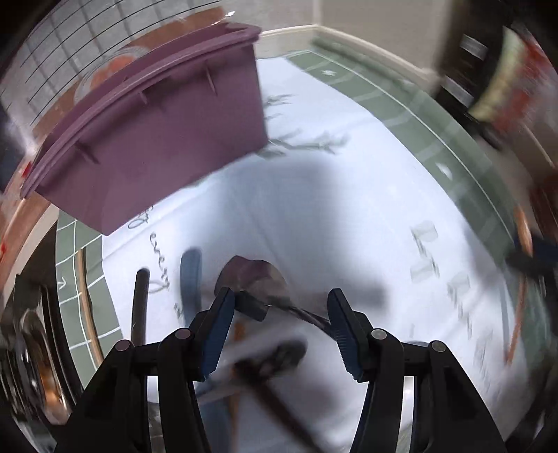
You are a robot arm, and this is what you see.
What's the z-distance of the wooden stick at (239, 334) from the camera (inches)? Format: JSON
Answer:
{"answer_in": 4.4}
